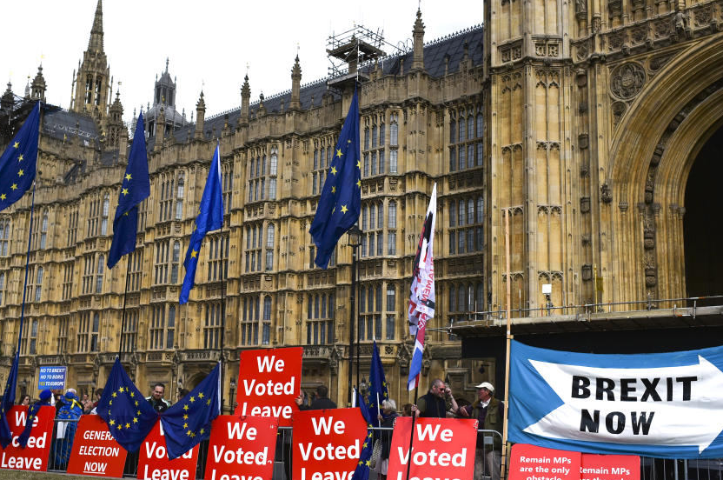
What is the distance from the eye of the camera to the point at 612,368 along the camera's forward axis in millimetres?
11508

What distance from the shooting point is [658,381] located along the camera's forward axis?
11.2 metres

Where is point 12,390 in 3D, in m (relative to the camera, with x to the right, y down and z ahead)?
(-7.58, 3.26, 17.17)

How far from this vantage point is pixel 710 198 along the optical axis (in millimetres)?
29056

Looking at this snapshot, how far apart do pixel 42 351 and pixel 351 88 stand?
28.1 metres

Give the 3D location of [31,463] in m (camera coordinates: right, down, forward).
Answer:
(-6.84, 4.62, 16.36)

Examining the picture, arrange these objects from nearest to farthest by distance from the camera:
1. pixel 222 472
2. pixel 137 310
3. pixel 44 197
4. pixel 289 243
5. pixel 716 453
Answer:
pixel 716 453 → pixel 222 472 → pixel 289 243 → pixel 137 310 → pixel 44 197

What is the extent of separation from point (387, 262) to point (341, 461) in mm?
19901

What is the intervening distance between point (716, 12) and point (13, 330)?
46133mm

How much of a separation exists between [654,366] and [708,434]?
113cm

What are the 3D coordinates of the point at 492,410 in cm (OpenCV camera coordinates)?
(218, 284, 1335)

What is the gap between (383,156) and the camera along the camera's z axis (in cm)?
3376

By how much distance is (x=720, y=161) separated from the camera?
93.4 ft

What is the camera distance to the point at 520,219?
2508 cm

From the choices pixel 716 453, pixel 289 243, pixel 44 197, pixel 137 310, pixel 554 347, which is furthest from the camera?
pixel 44 197

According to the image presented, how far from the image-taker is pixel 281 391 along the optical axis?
14391 mm

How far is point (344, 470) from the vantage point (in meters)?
12.9

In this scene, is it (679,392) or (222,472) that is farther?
(222,472)

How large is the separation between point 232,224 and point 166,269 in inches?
220

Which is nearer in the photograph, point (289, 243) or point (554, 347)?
point (554, 347)

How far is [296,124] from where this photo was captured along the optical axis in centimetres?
3848

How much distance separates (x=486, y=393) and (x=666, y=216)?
44.8 feet

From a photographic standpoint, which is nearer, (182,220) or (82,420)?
(82,420)
